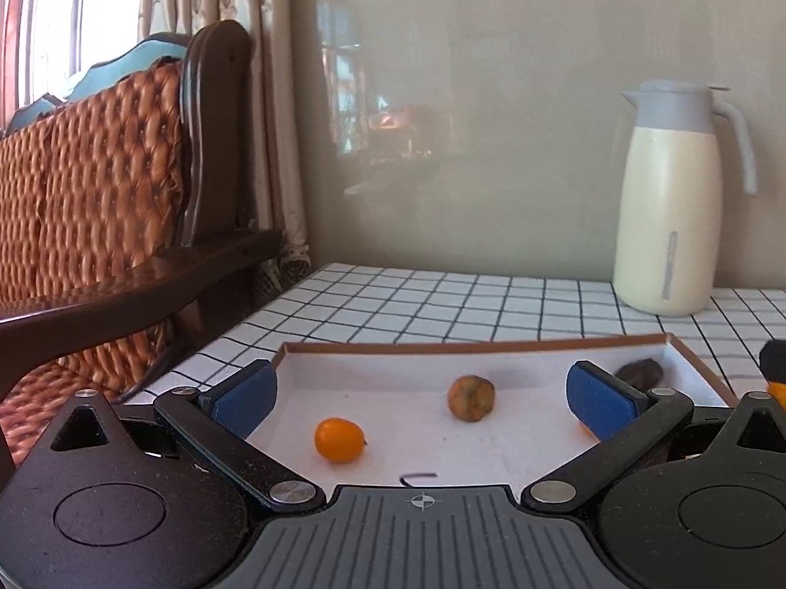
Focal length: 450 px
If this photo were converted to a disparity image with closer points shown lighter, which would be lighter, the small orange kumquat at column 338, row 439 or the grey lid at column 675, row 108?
the small orange kumquat
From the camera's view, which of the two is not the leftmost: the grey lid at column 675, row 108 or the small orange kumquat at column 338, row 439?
the grey lid
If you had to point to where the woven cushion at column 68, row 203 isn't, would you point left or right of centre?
right
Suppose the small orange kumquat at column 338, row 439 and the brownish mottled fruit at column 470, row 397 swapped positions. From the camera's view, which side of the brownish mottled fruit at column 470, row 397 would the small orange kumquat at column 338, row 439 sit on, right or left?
right
